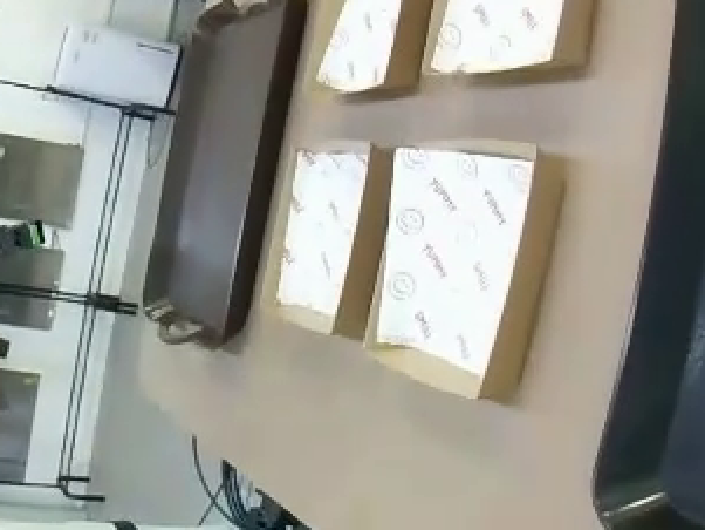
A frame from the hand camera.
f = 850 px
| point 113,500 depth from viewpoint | 3.794 m. |
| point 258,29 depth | 0.917 m. |
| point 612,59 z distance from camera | 0.459 m. |
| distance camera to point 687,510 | 0.354 m. |
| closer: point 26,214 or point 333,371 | Point 333,371. |
